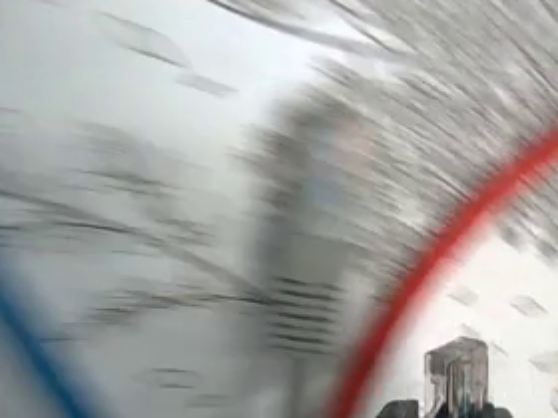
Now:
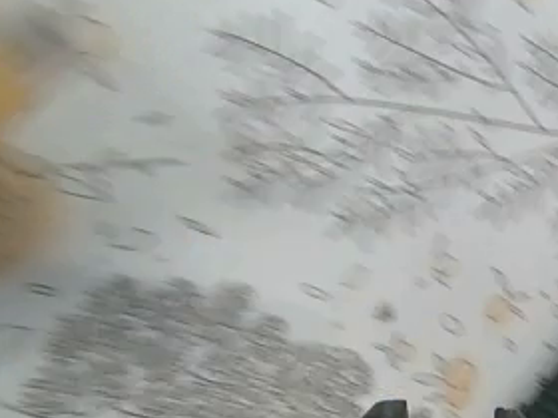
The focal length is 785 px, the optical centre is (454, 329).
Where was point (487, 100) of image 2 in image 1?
out of view
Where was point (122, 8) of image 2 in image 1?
out of view
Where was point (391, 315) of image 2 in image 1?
out of view
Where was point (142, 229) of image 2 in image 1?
out of view
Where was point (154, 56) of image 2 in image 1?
out of view
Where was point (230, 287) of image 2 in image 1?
out of view
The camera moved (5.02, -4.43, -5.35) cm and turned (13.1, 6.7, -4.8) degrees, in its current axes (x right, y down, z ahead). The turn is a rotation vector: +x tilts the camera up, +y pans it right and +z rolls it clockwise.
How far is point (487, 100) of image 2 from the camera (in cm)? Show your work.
Same point in image 1: out of view, so can't triangulate
Depth ≈ 22.2 cm
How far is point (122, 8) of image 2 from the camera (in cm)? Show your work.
Same point in image 1: out of view, so can't triangulate
Depth ≈ 16.3 cm
